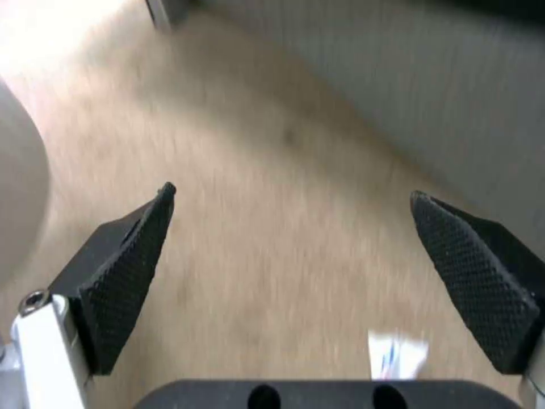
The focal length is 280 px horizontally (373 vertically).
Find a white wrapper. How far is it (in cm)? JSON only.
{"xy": [398, 357], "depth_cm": 30.6}
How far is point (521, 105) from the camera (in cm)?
28.1
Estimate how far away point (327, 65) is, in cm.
51.3
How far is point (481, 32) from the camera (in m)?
0.28
